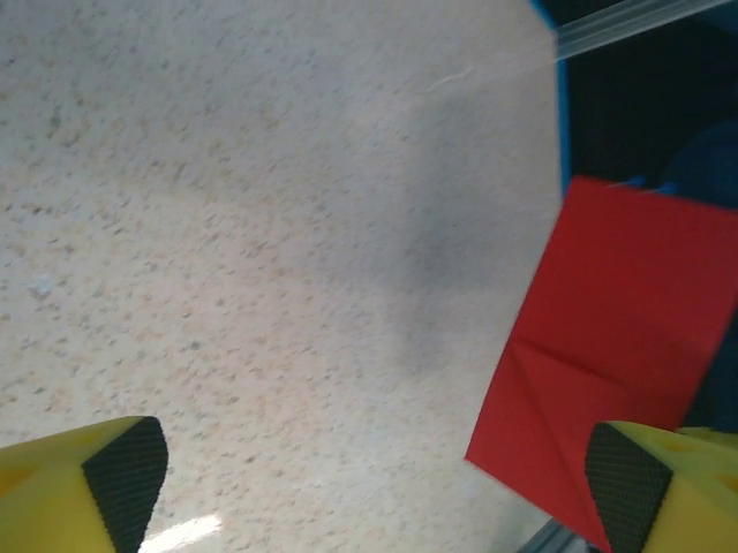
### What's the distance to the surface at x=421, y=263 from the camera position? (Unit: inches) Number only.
15.3

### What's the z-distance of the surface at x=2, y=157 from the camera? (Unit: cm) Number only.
17.5

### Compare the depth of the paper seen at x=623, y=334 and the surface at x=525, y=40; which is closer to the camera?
paper seen at x=623, y=334

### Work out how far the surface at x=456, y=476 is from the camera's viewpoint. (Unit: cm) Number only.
41.4

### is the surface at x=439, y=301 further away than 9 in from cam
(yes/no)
yes

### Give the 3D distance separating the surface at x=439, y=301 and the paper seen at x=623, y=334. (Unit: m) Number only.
0.189

